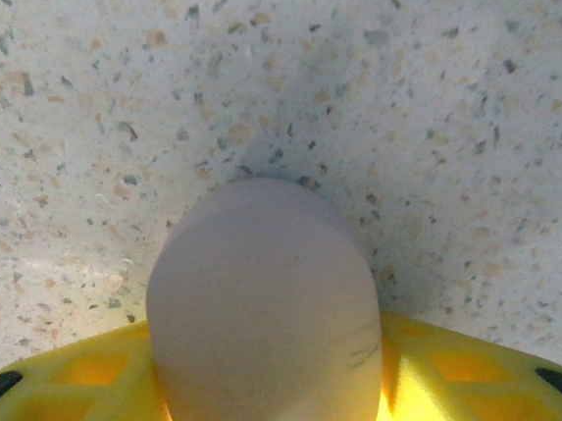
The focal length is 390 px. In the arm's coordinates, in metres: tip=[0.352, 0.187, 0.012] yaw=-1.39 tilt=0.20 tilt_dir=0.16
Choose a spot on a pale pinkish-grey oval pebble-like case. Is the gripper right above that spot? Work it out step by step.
Pale pinkish-grey oval pebble-like case: at (263, 293)
Spot straight below the gripper: (274, 332)
Error right in the picture ≈ -0.002 m
Error up in the picture ≈ 0.024 m
Picture right, in the arm's axes = (cos(yaw), sin(yaw)) = (cos(-1.39), sin(-1.39)) = (0.180, -0.984)
Picture up, in the arm's axes = (-sin(yaw), cos(yaw)) = (0.984, 0.180)
Move = error right × picture right + error up × picture up = -0.002 × (0.180, -0.984) + 0.024 × (0.984, 0.180) = (0.023, 0.006) m
New position = tip + move = (0.352, 0.187) + (0.023, 0.006) = (0.375, 0.193) m
Distance to move = √(0.023² + 0.006²) = 0.024 m
Lined up (within 0.02 m)? 0.024 ≥ 0.02, so no
